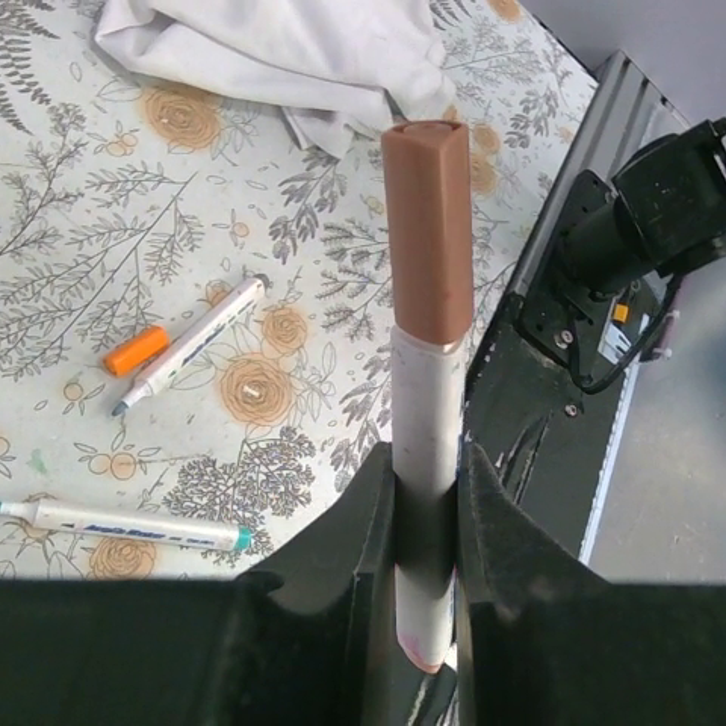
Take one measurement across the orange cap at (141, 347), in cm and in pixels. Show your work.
Physical span: about 3.3 cm
Edges: (108, 371), (166, 330)
Span in the image = sqrt((166 - 108)^2 + (371 - 330)^2) = 71 px
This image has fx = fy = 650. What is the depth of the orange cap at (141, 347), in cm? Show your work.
Depth = focal length * physical span / span in the image = 650 * 3.3 / 71 = 30.2 cm
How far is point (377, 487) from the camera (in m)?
0.109
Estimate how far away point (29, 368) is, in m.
0.297
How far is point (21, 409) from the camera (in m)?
0.290
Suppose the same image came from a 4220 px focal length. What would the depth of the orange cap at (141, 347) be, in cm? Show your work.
Depth = focal length * physical span / span in the image = 4220 * 3.3 / 71 = 196.1 cm
